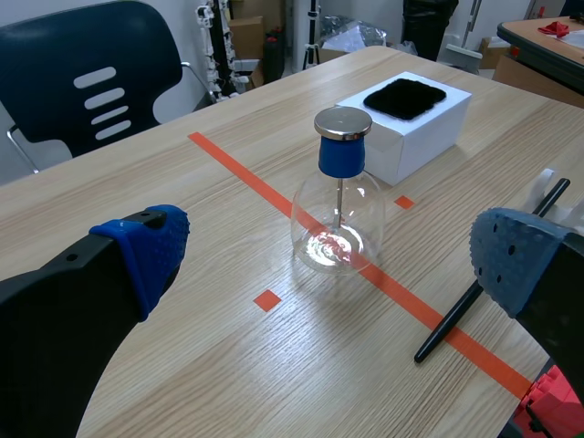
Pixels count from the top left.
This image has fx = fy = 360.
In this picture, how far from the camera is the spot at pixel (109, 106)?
Depth: 96.6 cm.
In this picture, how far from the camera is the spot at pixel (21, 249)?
Depth: 40.5 cm.
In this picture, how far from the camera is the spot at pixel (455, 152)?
Depth: 53.0 cm.
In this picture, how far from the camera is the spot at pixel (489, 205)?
Depth: 44.7 cm.
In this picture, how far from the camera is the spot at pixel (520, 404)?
Depth: 28.2 cm.
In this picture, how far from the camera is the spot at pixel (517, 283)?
Depth: 9.0 cm.
